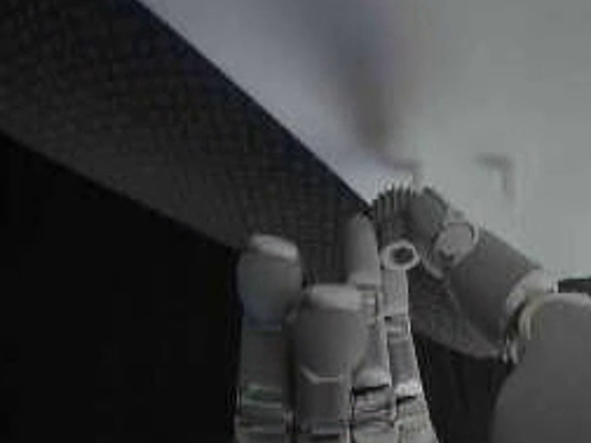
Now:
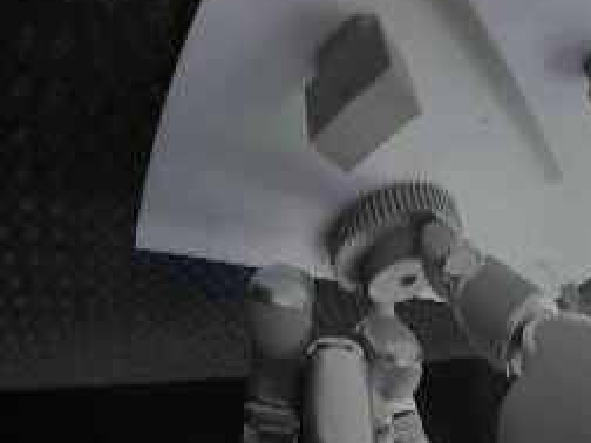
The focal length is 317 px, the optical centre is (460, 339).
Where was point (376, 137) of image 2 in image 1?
moved
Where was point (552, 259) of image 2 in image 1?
[518, 175]
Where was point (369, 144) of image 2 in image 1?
moved
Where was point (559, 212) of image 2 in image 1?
[553, 9]
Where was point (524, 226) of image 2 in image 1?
out of view
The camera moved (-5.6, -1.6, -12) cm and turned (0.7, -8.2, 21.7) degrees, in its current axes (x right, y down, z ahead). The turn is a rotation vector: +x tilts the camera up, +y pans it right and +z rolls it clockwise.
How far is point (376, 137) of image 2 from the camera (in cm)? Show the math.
Match in image 1: it moved, so can't triangulate
Depth ≈ 6.1 cm
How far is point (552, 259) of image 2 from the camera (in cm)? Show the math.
Match in image 1: (518, 175)
Lens distortion: too large to triangulate
Depth ≈ 25.8 cm
